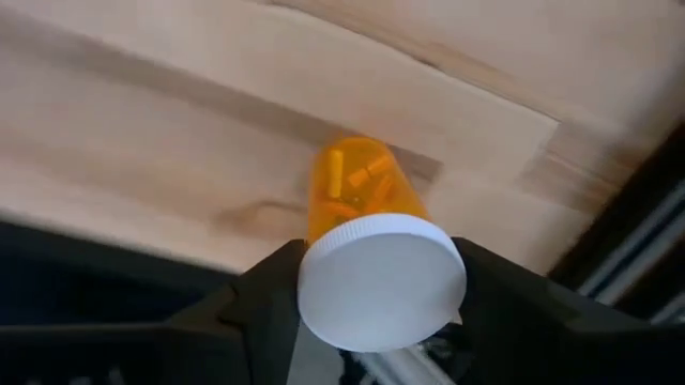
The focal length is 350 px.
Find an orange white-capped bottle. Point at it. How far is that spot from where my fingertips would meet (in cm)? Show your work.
Where the fingertips would meet: at (384, 252), depth ≈ 10.9 cm
Orange white-capped bottle: at (381, 285), depth ≈ 8.8 cm
Ahead = object depth − fingertip depth = 8.8 − 10.9 = -2.1 cm
Right of the fingertips ≈ -0.3 cm
Down from the fingertips ≈ 0.5 cm
Distance = √(ahead² + right² + down²) = √((-2.1)² + (-0.3)² + 0.5²) = 2.2 cm
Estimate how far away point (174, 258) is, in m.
0.177
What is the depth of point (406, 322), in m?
0.095
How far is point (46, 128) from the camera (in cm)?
14.1
